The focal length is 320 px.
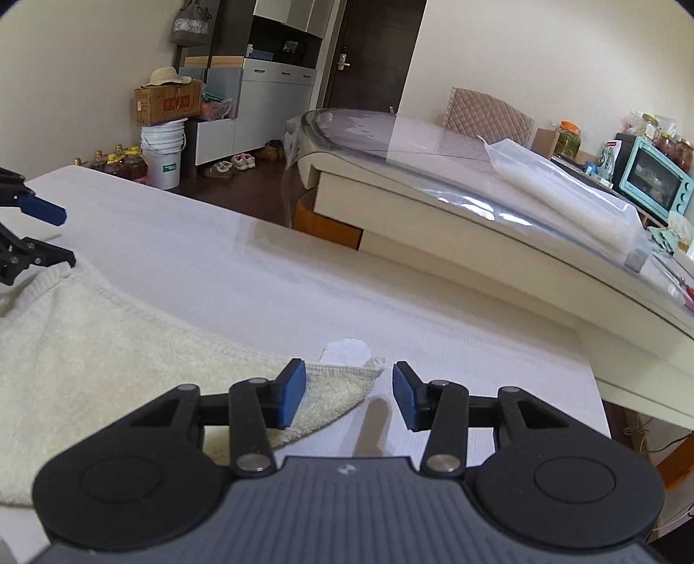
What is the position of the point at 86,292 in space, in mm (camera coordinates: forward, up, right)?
(179, 1, -191)

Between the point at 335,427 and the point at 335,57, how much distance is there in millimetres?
3637

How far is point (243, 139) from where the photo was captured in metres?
2.27

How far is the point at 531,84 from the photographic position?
3.809 ft

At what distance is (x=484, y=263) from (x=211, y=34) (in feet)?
8.41

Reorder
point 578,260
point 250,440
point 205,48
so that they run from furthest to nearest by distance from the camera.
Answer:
point 205,48, point 578,260, point 250,440

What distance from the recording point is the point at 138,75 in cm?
135.2

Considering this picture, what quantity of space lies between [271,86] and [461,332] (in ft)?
9.09

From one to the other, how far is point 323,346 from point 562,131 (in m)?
1.61

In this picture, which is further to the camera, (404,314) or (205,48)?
(205,48)

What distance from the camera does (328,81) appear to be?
9.361ft

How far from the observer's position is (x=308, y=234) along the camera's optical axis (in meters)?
0.32

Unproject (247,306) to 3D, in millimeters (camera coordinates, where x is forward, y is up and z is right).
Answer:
(214, -9, -68)

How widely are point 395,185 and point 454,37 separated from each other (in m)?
1.63

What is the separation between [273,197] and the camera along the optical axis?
2.00 metres

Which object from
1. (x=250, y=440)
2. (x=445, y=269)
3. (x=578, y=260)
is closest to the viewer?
(x=250, y=440)

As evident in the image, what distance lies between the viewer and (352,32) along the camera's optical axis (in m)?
2.55

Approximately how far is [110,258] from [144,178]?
1.82m

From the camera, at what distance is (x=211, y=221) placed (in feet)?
0.99

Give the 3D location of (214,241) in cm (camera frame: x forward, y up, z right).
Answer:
(27.3, 4.8, -12.1)

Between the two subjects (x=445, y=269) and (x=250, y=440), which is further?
(x=445, y=269)

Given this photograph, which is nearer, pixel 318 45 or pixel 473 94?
pixel 473 94

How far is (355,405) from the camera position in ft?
0.53
